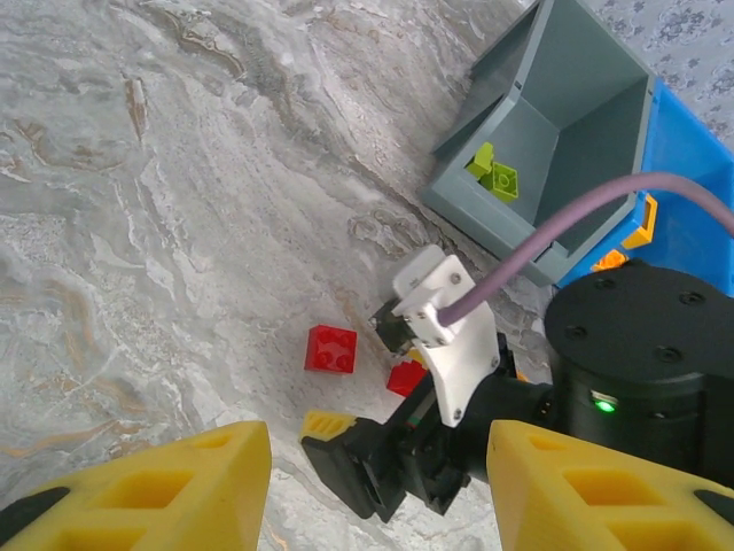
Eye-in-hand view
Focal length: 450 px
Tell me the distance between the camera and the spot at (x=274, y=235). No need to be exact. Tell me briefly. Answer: Somewhere near 351 mm.
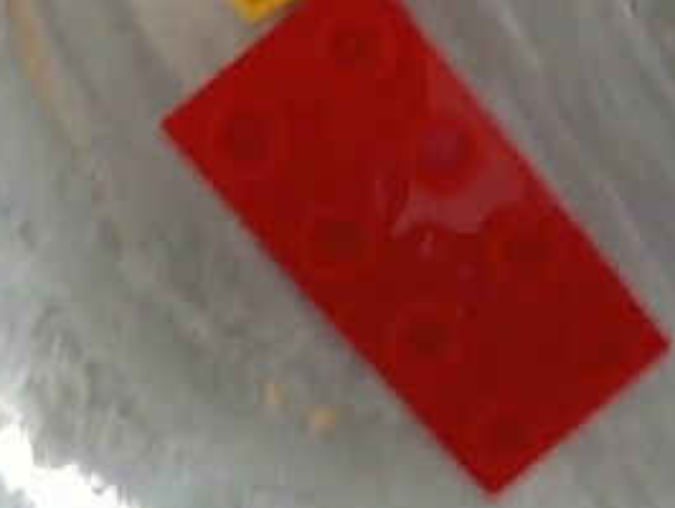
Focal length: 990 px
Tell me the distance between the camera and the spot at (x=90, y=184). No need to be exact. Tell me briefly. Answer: Somewhere near 136 mm.
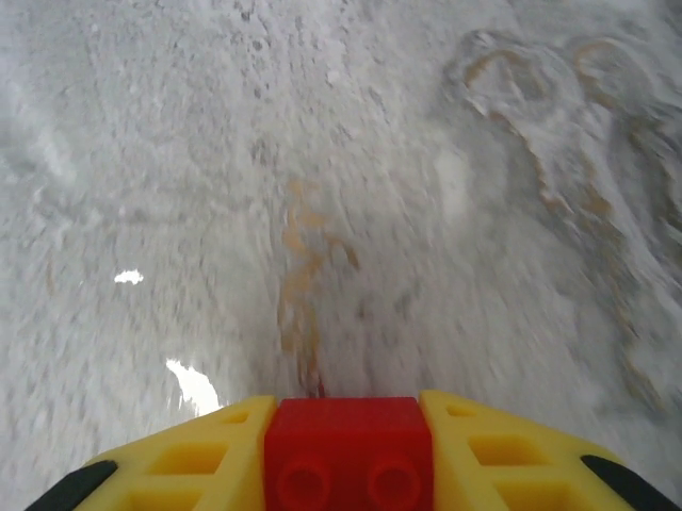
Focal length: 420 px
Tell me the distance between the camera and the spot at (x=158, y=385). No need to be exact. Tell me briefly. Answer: Somewhere near 107 mm.
